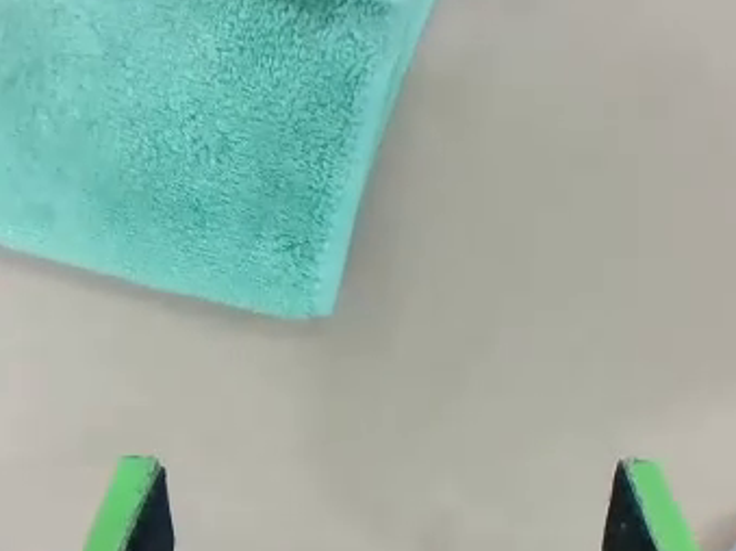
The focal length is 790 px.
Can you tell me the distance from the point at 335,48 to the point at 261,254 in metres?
0.067

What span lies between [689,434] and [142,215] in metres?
0.213

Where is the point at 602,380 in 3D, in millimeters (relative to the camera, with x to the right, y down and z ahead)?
(83, 38, 269)

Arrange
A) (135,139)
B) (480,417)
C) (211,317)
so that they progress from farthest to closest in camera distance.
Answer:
(480,417), (211,317), (135,139)

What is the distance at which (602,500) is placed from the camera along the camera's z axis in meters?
0.286

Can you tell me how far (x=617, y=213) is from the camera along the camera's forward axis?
251mm

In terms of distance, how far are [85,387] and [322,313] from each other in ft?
0.277

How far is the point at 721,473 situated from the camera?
11.38 inches

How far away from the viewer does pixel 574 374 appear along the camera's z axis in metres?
0.267

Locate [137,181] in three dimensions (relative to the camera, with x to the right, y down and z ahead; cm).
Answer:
(-7.0, -2.8, 23.2)

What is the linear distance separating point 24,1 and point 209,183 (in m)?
0.081

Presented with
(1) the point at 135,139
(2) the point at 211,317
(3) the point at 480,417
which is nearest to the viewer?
(1) the point at 135,139

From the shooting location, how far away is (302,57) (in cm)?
22.5

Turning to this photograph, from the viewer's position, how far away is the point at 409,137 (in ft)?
0.776

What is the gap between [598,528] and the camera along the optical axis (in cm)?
29.0

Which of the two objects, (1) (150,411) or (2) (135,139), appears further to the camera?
(1) (150,411)

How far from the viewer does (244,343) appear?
0.252m

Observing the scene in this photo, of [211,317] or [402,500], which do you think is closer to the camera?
[211,317]

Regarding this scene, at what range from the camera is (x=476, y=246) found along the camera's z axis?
0.249 meters

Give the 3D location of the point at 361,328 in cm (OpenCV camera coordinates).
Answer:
(-0.2, 1.7, 25.4)

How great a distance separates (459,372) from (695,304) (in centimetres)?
8.9

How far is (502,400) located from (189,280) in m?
0.113

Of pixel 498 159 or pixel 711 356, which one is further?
pixel 711 356
